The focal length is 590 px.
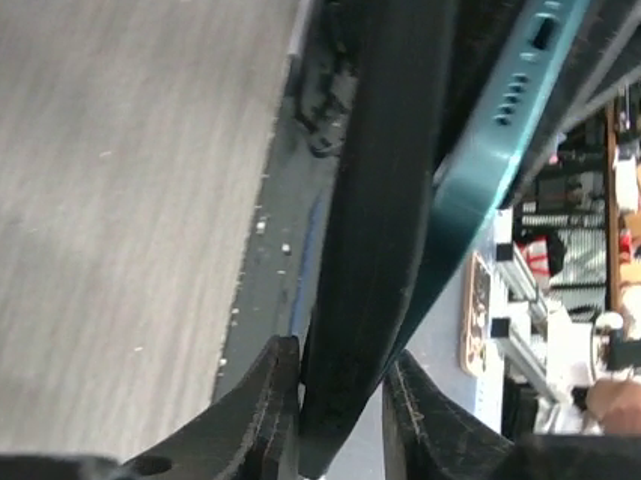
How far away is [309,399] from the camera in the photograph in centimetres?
11.0

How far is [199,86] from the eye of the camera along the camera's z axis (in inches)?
13.50

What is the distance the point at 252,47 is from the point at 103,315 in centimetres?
20.4

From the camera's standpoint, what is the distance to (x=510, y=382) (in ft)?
3.431

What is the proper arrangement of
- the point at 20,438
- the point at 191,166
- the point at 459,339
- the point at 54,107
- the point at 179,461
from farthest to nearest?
the point at 459,339 → the point at 191,166 → the point at 54,107 → the point at 20,438 → the point at 179,461

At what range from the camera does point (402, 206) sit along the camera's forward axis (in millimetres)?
72

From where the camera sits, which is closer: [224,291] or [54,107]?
[54,107]

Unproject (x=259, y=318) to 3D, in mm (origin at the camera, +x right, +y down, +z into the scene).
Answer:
(-38, 49, 369)

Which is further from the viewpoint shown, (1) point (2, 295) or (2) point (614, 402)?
(2) point (614, 402)

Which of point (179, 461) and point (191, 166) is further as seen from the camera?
point (191, 166)

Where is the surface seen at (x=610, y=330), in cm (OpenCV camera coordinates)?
(49.6, 15.4, 97.3)

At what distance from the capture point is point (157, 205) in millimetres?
307

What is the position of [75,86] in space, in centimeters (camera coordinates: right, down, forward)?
(-10.8, -6.8, 27.3)

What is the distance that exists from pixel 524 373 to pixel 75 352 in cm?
81.4

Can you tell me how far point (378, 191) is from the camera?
0.239 ft

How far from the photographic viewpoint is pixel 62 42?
0.883 ft

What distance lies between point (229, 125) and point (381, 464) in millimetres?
302

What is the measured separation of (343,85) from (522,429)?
856 mm

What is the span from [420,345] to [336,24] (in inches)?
12.05

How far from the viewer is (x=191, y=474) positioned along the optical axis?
0.066 m

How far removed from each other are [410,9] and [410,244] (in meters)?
0.036

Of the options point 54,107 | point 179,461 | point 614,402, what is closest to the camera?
point 179,461

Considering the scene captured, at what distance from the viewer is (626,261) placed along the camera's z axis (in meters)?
2.602
